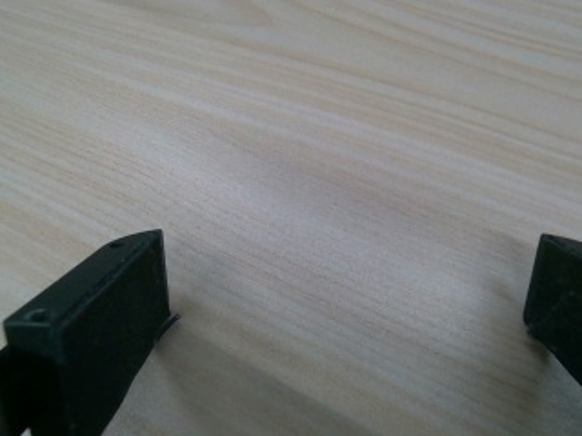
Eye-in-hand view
Checking: how far is the surface at [142, 277] from my camera right now? Use a full sentence.
Answer:
The photo places the surface at [142, 277] at a depth of 75 millimetres.
Checking: how far is the surface at [115, 59] from my camera right now? Use a full sentence.
Answer:
The photo places the surface at [115, 59] at a depth of 145 millimetres.
Checking: how far is the surface at [437, 95] from my camera right now? Use a full sentence.
Answer:
The photo places the surface at [437, 95] at a depth of 132 millimetres.
Checking: how far is the surface at [220, 247] from my camera right now? Use a full sentence.
Answer:
The photo places the surface at [220, 247] at a depth of 109 millimetres.
Checking: how far is the surface at [328, 71] from my camera right now? Use a full sentence.
Answer:
The photo places the surface at [328, 71] at a depth of 138 millimetres.
Checking: how far is the surface at [381, 195] from my camera right now? Use a full sentence.
Answer:
The photo places the surface at [381, 195] at a depth of 115 millimetres.
Report the point-to-point distance between the surface at [564, 267] and the surface at [142, 277]. Use a full sentence.
Answer:
In the real scene, the surface at [564, 267] and the surface at [142, 277] are separated by 79 millimetres, point to point.
Can you tell how far the surface at [564, 267] is from the camera? Use a full sentence.
Answer:
The distance from the camera to the surface at [564, 267] is 72 millimetres.
